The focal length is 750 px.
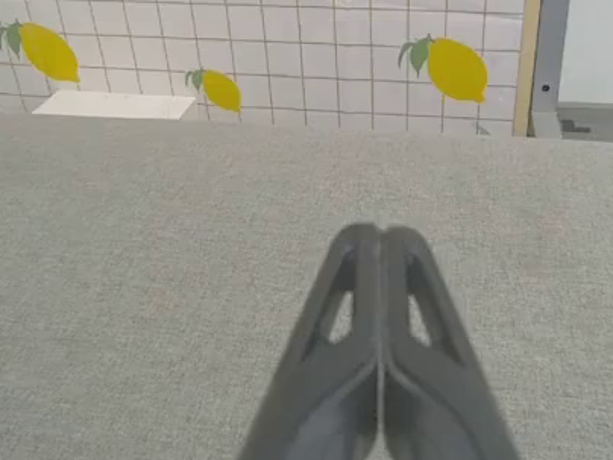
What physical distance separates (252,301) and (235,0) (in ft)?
2.106

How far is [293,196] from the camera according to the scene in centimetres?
40.6

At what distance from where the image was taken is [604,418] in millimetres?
284

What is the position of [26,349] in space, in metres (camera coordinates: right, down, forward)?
(-0.117, 0.050, 0.324)

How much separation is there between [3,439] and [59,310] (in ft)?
0.221

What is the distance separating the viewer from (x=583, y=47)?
95.1 centimetres

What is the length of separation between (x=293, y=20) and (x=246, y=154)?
1.644 feet

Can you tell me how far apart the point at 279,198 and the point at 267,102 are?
1.922 feet

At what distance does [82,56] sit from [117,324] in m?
0.748

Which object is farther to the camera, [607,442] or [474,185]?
[474,185]

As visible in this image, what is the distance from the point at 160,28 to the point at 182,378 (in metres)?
0.725

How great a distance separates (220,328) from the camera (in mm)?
329

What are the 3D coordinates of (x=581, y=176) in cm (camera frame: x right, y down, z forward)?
(15.9, -3.0, 42.0)

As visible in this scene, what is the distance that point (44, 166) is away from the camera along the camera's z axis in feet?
1.462

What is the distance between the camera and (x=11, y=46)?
101.2 centimetres

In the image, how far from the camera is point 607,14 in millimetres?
918

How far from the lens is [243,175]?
0.425 meters

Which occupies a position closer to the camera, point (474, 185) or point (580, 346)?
point (580, 346)

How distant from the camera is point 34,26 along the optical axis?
38.83 inches

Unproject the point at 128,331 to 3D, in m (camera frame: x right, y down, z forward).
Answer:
(-0.076, 0.043, 0.329)
